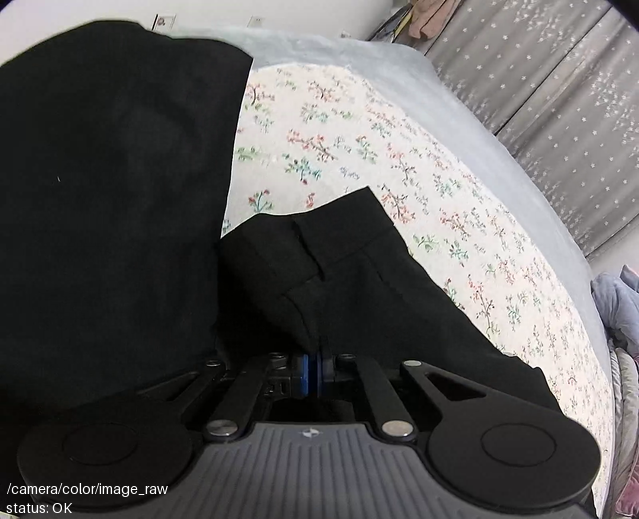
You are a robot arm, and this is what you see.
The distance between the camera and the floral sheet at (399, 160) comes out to 38 centimetres.
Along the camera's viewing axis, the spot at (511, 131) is 164 centimetres out.
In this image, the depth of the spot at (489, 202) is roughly 47 centimetres.
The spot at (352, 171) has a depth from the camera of 32 centimetres.
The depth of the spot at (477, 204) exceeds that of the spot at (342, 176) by 12 centimetres.
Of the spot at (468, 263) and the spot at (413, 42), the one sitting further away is the spot at (413, 42).
